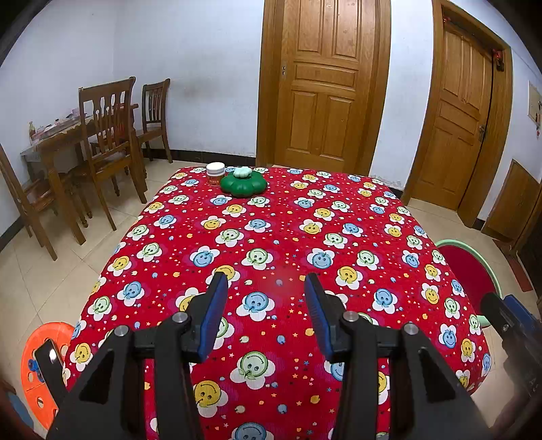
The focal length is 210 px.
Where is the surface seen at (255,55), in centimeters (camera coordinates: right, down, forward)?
(-9.7, -132.4, 123.5)

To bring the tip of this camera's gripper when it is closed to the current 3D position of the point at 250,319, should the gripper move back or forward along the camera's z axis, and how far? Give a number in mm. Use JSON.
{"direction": "forward", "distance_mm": 72}

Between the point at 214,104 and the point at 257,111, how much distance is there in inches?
15.97

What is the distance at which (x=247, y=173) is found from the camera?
1.346ft

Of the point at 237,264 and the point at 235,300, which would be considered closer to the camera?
the point at 235,300

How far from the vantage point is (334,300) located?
9.0 centimetres

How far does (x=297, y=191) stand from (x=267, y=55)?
1.468 meters

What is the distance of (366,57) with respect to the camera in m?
1.138

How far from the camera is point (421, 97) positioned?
3.340 ft

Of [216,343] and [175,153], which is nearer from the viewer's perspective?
[216,343]

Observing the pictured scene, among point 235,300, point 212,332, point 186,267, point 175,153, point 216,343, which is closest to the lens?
point 212,332

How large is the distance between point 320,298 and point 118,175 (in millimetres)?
2397

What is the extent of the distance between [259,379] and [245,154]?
1.837 metres

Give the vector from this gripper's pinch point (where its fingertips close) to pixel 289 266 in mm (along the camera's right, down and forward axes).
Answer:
(28, 21, 136)

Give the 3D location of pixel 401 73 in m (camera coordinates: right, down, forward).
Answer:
(0.961, -1.088, 0.975)

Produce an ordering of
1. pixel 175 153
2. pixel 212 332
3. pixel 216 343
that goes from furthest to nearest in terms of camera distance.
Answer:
pixel 175 153, pixel 216 343, pixel 212 332

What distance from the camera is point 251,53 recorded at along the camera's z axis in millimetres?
1233

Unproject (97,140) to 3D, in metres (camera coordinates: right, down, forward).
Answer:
(-0.985, -0.482, 0.829)

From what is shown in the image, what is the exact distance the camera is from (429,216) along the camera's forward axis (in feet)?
4.734

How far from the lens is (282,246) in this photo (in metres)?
0.295

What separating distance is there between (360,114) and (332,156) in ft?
1.521

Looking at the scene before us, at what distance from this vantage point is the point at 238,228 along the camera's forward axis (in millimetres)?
323

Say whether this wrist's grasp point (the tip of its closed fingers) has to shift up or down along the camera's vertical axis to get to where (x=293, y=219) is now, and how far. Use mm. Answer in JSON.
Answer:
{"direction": "up", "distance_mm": 42}

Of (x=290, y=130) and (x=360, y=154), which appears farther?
(x=290, y=130)

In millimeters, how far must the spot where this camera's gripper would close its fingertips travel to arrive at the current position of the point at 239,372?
107

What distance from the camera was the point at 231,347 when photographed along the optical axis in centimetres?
17.6

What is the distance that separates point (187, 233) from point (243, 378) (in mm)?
228
